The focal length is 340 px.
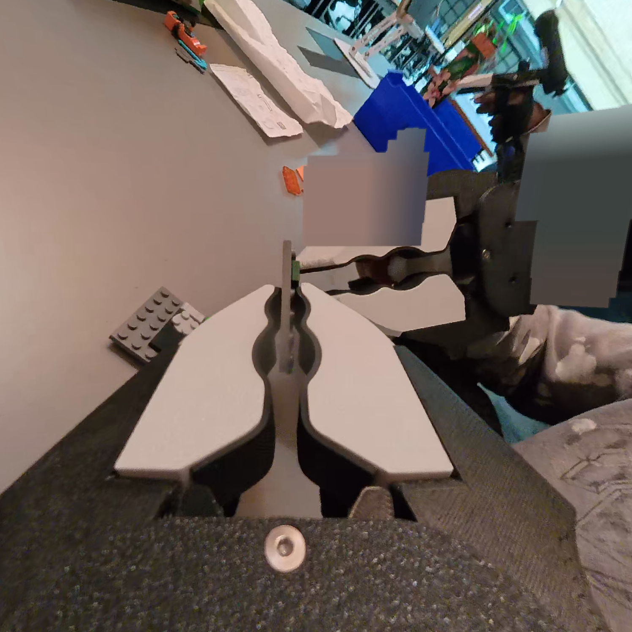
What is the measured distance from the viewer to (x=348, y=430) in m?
0.072

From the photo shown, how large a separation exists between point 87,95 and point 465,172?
25.4cm

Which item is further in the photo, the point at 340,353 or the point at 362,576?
the point at 340,353

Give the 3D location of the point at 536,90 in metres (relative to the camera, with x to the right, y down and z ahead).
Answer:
(2.224, -2.296, 3.660)

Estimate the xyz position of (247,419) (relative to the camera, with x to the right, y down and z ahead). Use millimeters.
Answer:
(-15, 22, 72)

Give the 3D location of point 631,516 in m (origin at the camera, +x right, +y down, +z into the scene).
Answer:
(0.193, 0.124, 0.228)

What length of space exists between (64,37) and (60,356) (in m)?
0.249

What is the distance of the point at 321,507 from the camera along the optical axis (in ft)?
0.690

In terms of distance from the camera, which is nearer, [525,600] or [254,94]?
[525,600]

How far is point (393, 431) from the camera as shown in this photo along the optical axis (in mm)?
73

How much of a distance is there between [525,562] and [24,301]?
194 millimetres

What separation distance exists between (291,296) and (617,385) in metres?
0.354

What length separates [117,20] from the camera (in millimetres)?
287

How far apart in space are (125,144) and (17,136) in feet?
0.213

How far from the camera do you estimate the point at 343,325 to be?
104mm

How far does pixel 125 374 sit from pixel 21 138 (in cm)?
14.8

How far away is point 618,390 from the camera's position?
1.097 ft

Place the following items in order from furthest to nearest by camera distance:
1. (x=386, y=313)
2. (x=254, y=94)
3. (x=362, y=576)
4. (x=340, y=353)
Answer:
(x=254, y=94)
(x=386, y=313)
(x=340, y=353)
(x=362, y=576)

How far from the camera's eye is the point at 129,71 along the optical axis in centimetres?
26.8

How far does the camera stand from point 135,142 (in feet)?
0.782

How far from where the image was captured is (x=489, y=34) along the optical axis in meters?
4.715

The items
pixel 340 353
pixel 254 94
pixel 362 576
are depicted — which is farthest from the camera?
pixel 254 94
